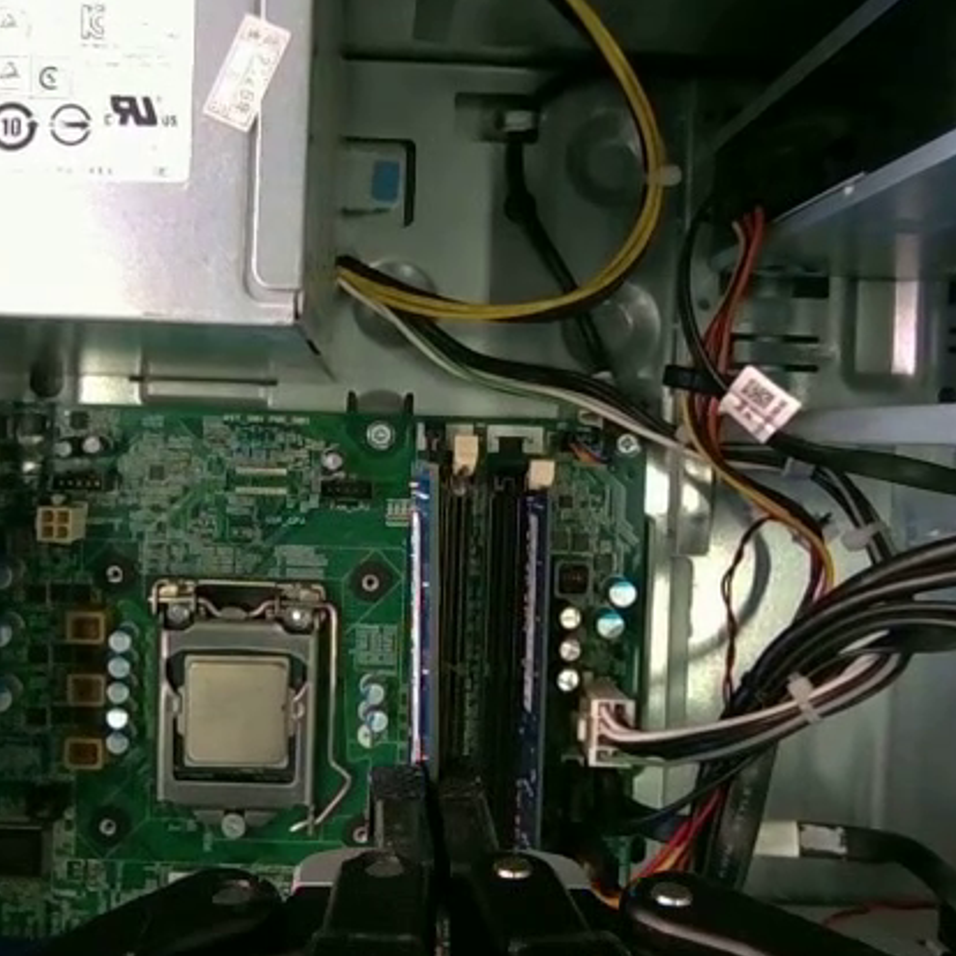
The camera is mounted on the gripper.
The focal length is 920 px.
- If one sentence says the silver square processor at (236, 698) is not left of centre and another says the silver square processor is not right of centre, which sentence is wrong, the first or the second?
a: the first b: the second
- a: the first
- If this image were projected onto a see-through screen, is the silver square processor on the right or left for viewers behind the screen?
a: left b: right
- b: right
